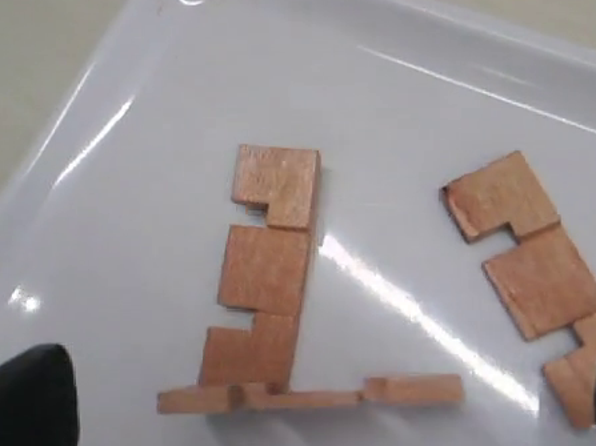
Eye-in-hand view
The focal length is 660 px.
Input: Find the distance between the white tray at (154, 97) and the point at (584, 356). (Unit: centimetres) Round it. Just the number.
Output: 16
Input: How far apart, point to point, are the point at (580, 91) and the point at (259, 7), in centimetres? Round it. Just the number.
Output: 12
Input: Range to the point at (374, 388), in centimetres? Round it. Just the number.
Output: 19
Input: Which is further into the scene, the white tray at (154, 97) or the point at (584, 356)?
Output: white tray at (154, 97)
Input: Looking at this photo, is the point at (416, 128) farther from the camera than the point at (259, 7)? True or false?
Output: False
